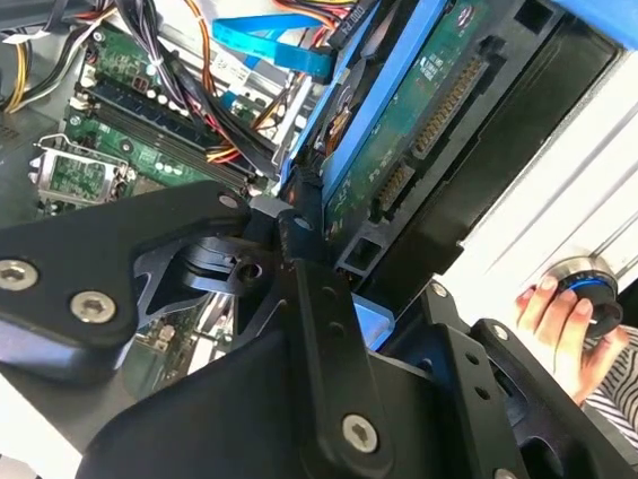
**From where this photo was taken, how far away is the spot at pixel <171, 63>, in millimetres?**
284 mm

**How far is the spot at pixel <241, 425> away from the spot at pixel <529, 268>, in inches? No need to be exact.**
17 in

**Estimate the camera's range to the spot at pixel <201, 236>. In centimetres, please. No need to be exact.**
10 cm

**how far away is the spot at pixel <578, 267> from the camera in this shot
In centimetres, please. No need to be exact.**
43 cm

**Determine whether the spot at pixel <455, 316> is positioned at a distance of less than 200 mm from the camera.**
yes

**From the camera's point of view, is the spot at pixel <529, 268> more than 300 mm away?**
yes

